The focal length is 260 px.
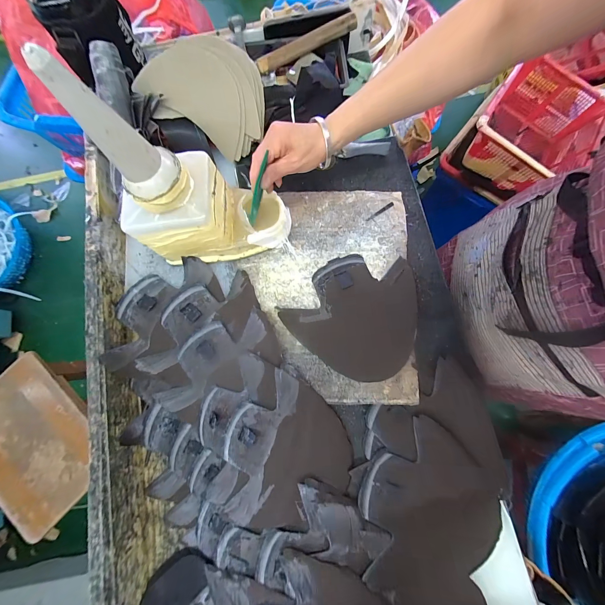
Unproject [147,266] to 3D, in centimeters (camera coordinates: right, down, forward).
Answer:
(-26.4, -6.2, 44.5)

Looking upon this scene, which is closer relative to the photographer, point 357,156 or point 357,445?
point 357,445

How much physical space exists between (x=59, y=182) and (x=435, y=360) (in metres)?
1.99

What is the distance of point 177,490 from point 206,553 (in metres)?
0.09

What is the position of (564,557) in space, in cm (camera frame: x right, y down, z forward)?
(62.6, 61.0, 62.4)

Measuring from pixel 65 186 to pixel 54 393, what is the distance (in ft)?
4.32

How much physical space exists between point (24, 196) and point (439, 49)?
2.10m

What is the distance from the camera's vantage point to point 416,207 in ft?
1.47

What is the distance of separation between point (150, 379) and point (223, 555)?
0.27 m

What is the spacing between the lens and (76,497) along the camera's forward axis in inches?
24.88

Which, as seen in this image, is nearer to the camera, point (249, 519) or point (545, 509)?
point (249, 519)

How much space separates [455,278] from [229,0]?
8.157ft

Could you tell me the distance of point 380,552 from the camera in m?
0.34

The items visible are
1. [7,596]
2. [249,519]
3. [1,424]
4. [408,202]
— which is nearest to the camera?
[249,519]

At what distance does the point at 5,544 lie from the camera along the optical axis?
1.19m

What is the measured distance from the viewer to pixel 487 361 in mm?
436

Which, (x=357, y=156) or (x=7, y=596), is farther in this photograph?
(x=7, y=596)

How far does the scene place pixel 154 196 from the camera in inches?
11.56

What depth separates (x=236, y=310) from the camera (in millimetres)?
405

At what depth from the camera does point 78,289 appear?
4.565 feet

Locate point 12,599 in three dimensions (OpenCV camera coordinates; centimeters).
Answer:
(-96.1, 98.6, 86.8)

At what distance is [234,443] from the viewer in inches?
14.45

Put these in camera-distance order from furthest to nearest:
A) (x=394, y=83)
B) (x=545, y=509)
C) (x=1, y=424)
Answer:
(x=1, y=424) > (x=545, y=509) > (x=394, y=83)
